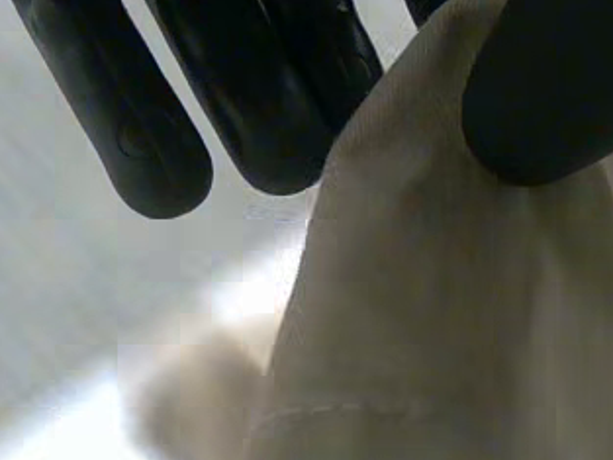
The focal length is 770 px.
- distance from camera to point (253, 267): 0.756 m
- point (85, 157) distance from point (10, 329): 0.174 m
- point (75, 329) depth estimate: 0.757 m
- distance point (75, 329) to point (38, 347): 0.036 m
- distance camera to point (10, 329): 0.738 m
- camera depth of point (294, 202): 0.797 m
- point (22, 51) camera distance: 0.684 m
- point (85, 157) camera depth: 0.721 m
